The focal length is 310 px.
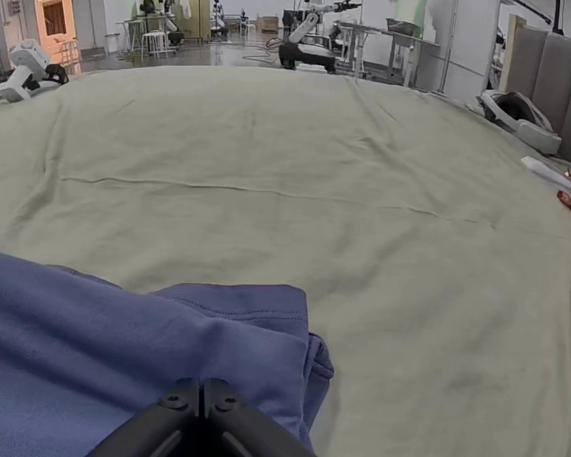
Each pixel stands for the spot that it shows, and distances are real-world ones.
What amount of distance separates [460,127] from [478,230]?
17.46 inches

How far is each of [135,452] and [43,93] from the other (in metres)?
0.881

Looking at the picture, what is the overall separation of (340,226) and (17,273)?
0.707ft

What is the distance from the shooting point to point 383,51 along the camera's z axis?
4.554 meters

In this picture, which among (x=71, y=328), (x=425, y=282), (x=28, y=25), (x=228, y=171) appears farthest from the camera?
(x=28, y=25)

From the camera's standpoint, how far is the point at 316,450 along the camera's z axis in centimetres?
11.2

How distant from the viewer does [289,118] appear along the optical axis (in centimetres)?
45.2

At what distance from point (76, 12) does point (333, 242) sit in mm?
7713

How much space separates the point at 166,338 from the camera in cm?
11.4

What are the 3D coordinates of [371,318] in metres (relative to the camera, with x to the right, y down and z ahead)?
(0.051, 0.050, 0.175)

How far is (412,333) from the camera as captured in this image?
0.171 m

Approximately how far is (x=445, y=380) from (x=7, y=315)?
0.748 ft

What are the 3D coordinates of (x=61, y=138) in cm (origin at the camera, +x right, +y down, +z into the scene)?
(-28.5, -12.8, 32.9)

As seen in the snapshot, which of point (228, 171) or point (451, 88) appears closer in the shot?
point (228, 171)

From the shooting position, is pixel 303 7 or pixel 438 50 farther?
pixel 303 7

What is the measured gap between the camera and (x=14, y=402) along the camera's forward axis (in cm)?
8.7

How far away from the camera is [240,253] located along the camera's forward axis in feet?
0.659

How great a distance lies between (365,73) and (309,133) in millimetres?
4310

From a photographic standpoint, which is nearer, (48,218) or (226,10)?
(48,218)

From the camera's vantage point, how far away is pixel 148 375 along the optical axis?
0.111 metres

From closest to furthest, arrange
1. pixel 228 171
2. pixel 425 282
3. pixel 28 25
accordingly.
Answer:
1. pixel 425 282
2. pixel 228 171
3. pixel 28 25

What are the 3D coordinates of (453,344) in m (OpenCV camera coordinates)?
(0.106, 0.066, 0.169)

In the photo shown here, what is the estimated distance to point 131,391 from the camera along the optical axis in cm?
10.8
